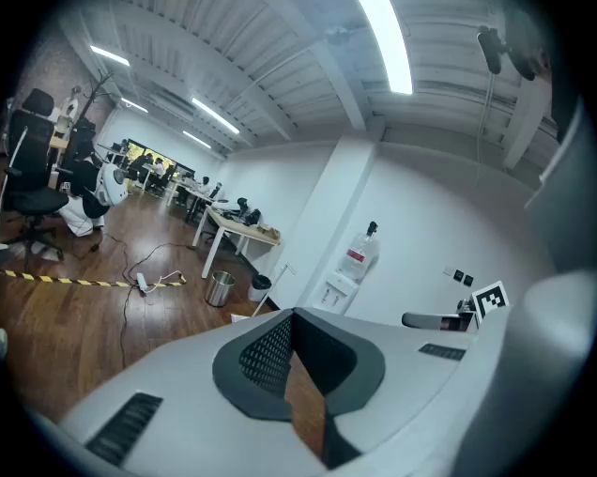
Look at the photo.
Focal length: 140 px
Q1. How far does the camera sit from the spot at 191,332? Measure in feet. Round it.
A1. About 3ft from the camera.

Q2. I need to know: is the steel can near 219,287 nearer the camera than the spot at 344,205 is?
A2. yes

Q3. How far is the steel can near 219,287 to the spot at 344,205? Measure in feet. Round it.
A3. My estimate is 5ft.

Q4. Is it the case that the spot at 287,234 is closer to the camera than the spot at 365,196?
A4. no

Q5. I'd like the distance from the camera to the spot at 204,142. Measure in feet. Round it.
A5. It's 14ft away.

